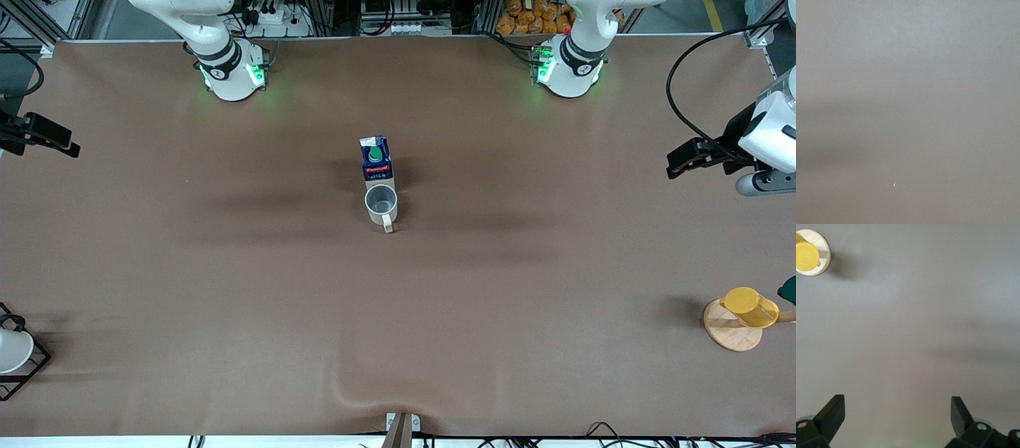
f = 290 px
The distance between the lens and point (862, 26) is 0.579 m.
The vector from point (813, 70) to point (938, 126) has a length of 0.287 m.
Relative to the camera, point (938, 126) sits at a depth of 0.637 m.
